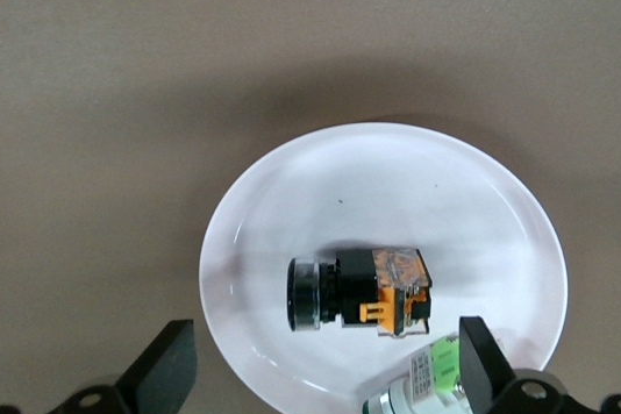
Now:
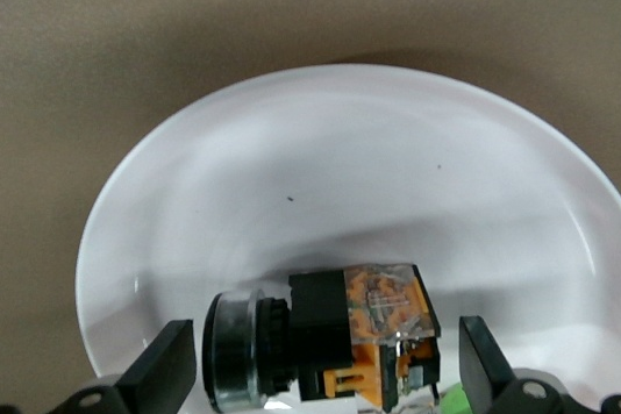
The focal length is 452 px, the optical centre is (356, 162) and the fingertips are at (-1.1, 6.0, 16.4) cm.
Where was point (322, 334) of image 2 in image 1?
[359, 283]
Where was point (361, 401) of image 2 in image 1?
[380, 328]
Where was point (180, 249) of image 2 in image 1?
[265, 231]
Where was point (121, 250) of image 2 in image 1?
[229, 229]
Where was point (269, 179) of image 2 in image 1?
[327, 189]
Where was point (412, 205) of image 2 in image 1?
[417, 209]
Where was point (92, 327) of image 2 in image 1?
[204, 279]
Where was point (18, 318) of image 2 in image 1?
[143, 274]
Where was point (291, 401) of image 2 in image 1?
[335, 329]
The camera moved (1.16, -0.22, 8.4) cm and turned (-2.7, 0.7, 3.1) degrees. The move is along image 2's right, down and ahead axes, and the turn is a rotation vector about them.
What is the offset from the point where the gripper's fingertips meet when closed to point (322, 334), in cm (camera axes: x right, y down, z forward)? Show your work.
Same point in image 1: (359, 283)
Lens distortion: small
Corrected for the turn = (359, 283) rotated by (2.7, -0.7, -3.1) degrees = (359, 260)
Parallax in y = 260 - 334 = -74 px
Pixels from centre = 260 - 162 = 98 px
Depth = (focal length × move down - pixels from centre × move ahead) / parallax = (452 × (-0.22) - 98 × 8.4) / (-74) = (-99.44 - 823.2) / (-74) = -922.64 / (-74) = 12.5 cm
Right of the camera = (x - centre x) × depth / focal length = (322 - 356) × 12.5 / 452 = -0.9 cm
Down from the camera = (y - centre y) × depth / focal length = (334 - 162) × 12.5 / 452 = 4.8 cm
From the fingertips = (right, down, depth) - fingertips = (-0.9, 4.8, 12.5) - (-1.1, 6.0, 16.4) = (0.2, -1.2, -3.9) cm
If I closed now, would that point be between the fingertips? maybe
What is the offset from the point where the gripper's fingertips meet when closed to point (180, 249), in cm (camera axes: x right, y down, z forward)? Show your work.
Same point in image 1: (265, 231)
Lens distortion: small
Corrected for the turn = (265, 231) rotated by (2.7, -0.7, -3.1) degrees = (263, 214)
Parallax in x = 263 - 180 = 83 px
Pixels from centre = 263 - 356 = -93 px
Depth = (focal length × move right - pixels from centre × move ahead) / parallax = (452 × 1.16 - (-93) × 8.4) / 83 = (524.32 - (-781.2)) / 83 = 1305.52 / 83 = 15.7 cm
Right of the camera = (x - centre x) × depth / focal length = (180 - 356) × 15.7 / 452 = -6.1 cm
Down from the camera = (y - centre y) × depth / focal length = (249 - 162) × 15.7 / 452 = 3.0 cm
From the fingertips = (right, down, depth) - fingertips = (-6.1, 3.0, 15.7) - (-1.1, 6.0, 16.4) = (-5.0, -3.0, -0.7) cm
If I closed now, would that point be between the fingertips? no
